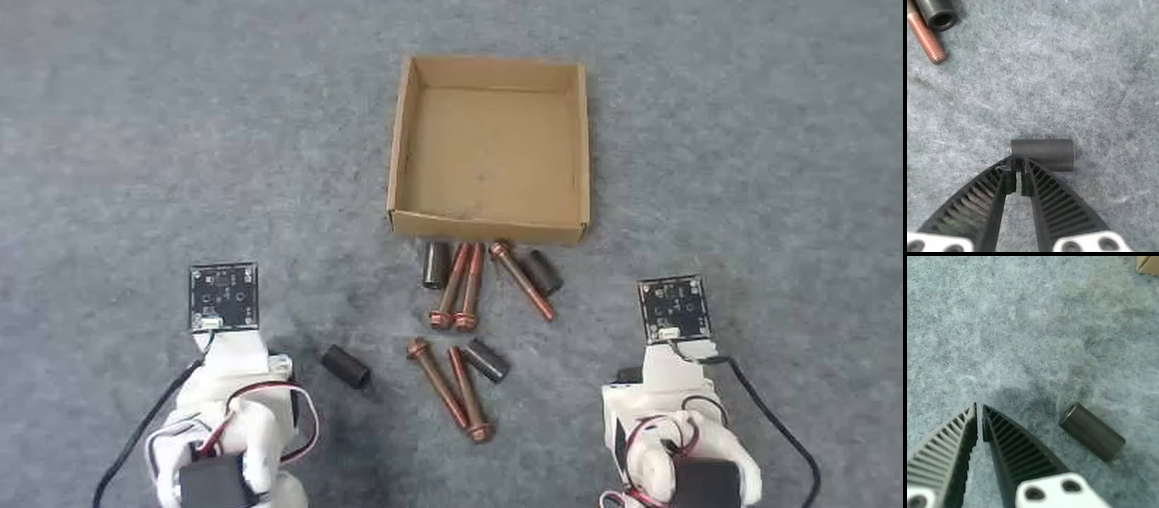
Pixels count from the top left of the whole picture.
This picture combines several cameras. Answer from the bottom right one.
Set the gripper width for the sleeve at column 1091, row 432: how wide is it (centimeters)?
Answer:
1.6 centimeters.
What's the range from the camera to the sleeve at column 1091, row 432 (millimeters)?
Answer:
126 millimeters.
